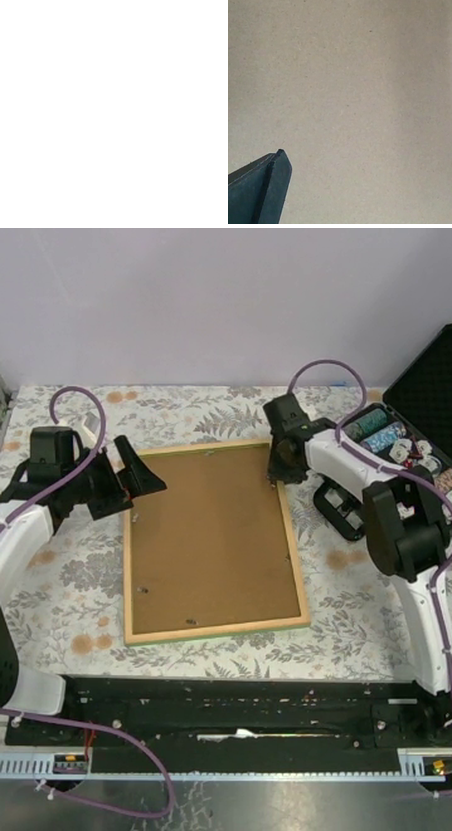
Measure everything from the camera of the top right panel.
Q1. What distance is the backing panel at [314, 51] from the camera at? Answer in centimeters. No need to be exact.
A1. 28 cm

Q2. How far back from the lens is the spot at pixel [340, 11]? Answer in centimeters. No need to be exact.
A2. 29 cm

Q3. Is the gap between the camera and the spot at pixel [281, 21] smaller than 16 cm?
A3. no

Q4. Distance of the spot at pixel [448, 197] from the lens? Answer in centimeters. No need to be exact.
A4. 40 cm

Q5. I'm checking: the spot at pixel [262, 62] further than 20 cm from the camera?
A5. yes

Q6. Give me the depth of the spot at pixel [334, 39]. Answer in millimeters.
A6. 292 mm

